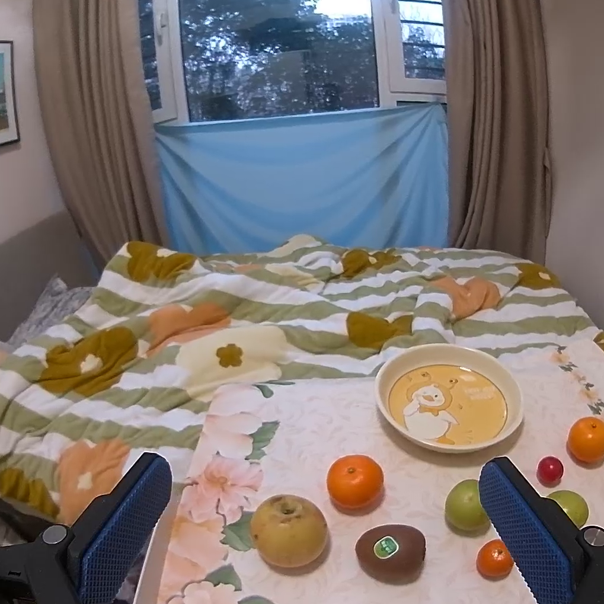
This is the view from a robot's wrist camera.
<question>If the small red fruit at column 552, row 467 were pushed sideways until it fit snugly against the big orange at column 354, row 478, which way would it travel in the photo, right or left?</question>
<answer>left</answer>
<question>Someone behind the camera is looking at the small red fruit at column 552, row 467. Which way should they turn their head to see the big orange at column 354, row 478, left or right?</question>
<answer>left</answer>
